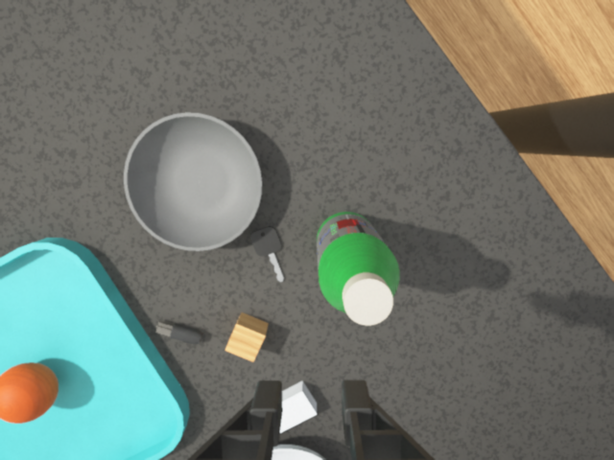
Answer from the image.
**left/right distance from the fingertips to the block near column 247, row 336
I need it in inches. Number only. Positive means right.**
-2.5

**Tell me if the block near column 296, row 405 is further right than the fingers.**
no

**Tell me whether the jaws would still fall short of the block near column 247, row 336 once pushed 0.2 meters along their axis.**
yes

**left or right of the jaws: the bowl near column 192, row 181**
left

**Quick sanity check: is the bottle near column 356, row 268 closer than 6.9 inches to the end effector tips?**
yes

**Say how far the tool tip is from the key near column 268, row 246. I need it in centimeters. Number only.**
26.6

